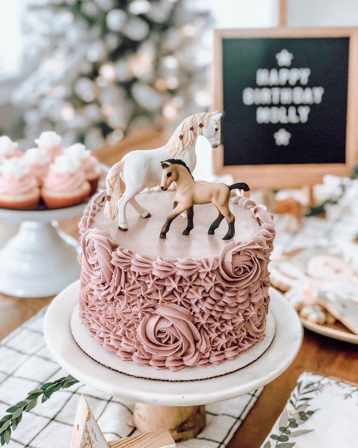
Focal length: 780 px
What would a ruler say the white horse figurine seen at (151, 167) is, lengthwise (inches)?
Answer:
5.6
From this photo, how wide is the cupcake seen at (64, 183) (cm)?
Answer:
6.0
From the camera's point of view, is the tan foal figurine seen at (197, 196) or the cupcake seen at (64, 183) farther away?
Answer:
cupcake
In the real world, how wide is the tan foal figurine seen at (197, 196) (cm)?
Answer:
7.9
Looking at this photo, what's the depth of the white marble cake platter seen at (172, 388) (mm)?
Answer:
670
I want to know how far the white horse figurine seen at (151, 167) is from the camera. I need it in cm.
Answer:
73.3
